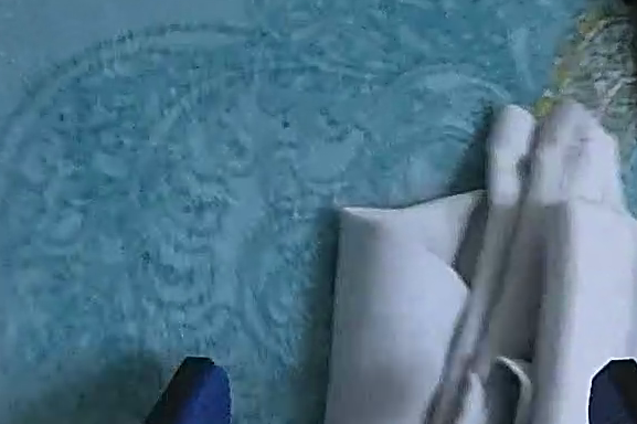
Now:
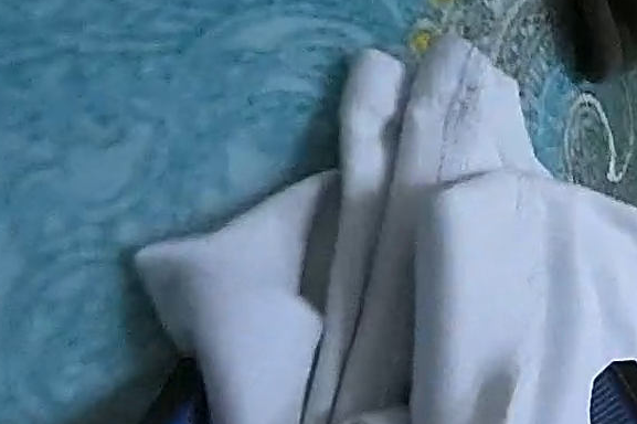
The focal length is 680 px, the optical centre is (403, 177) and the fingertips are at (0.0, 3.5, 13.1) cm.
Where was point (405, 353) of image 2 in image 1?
[532, 318]
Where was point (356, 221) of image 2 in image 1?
[499, 222]
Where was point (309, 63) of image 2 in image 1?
[469, 109]
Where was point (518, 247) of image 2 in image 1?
[612, 260]
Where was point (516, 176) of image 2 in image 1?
[611, 209]
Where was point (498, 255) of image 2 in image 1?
[598, 261]
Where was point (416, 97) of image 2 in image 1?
[542, 143]
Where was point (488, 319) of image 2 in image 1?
[591, 305]
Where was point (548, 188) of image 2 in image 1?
[633, 223]
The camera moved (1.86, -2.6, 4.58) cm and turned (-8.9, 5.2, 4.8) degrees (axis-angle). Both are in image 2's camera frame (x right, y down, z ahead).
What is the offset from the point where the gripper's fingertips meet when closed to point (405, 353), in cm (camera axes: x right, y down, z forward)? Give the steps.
In image 1: (532, 318)
Lens distortion: small
With the camera's turn undone = (532, 318) rotated by (8.9, -5.2, -4.8) degrees = (474, 201)
Shift in y = 201 - 353 = -152 px
Pixels from centre = 201 - 177 = 24 px
Depth = (focal length · move down - pixels from centre · move ahead) / shift = (680 · (-2.6) - 24 · 4.58) / (-152) = (-1768 - 109.92) / (-152) = -1877.92 / (-152) = 12.4 cm
Right of the camera = (x - centre x) · depth / focal length = (405 - 403) · 12.4 / 680 = 0.0 cm
Down from the camera = (y - centre y) · depth / focal length = (353 - 177) · 12.4 / 680 = 3.2 cm
From the fingertips = (right, down, depth) - fingertips = (0.0, 3.2, 12.4) - (0.0, 3.5, 13.1) = (0.0, -0.3, -0.7) cm
Between the fingers? yes
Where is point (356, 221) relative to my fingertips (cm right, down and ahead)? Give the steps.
In image 1: (499, 222)
Lens distortion: small
With the camera's turn undone = (499, 222) rotated by (8.9, -5.2, -4.8) degrees = (436, 111)
Shift in y = 111 - 221 = -110 px
Pixels from centre = 111 - 177 = -66 px
Depth = (focal length · move down - pixels from centre · move ahead) / shift = (680 · (-2.6) - (-66) · 4.58) / (-110) = (-1768 - (-302.28)) / (-110) = -1465.72 / (-110) = 13.3 cm
Right of the camera = (x - centre x) · depth / focal length = (356 - 403) · 13.3 / 680 = -0.9 cm
Down from the camera = (y - centre y) · depth / focal length = (221 - 177) · 13.3 / 680 = 0.9 cm
From the fingertips = (right, down, depth) - fingertips = (-0.9, 0.9, 13.3) - (0.0, 3.5, 13.1) = (-0.9, -2.6, 0.2) cm
Between the fingers? no
